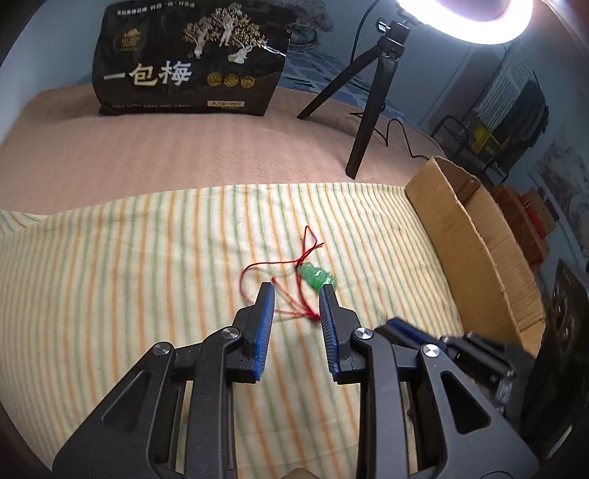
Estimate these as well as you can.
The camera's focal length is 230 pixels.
**Question:** Estimate depth: the surface at 322,114.
**Answer:** Approx. 34.1 cm.

**Question:** Work out how far the surface at 354,119 is from the surface at 179,216.
**Answer:** Approx. 35.6 cm.

**Question:** Does the surface at 203,305 or the surface at 134,180 sit farther from the camera?
**Answer:** The surface at 134,180.

**Question:** Estimate the distance from the camera to the surface at 179,216.
**Answer:** Approx. 14.4 cm.

**Question:** Estimate how far from the lens the surface at 115,320 is.
**Answer:** Approx. 9.1 cm.

**Question:** the depth at the surface at 251,201?
**Answer:** Approx. 17.4 cm.

